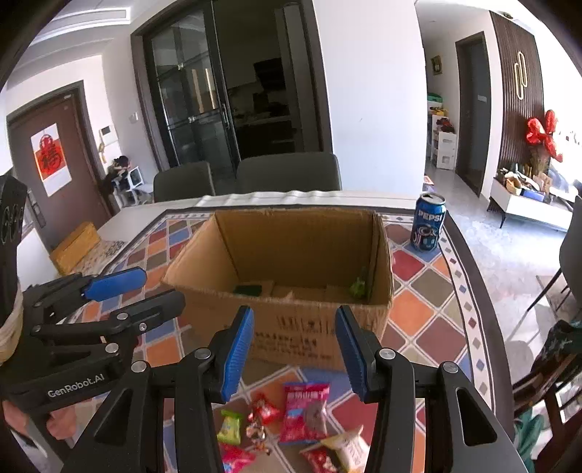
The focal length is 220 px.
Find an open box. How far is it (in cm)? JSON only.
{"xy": [291, 262], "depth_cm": 33.8}
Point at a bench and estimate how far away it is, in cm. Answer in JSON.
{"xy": [429, 313], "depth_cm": 29.3}
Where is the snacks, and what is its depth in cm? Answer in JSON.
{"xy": [287, 426], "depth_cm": 19.3}
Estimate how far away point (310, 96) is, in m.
1.216
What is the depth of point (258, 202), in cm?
68.0
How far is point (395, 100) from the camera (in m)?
0.976
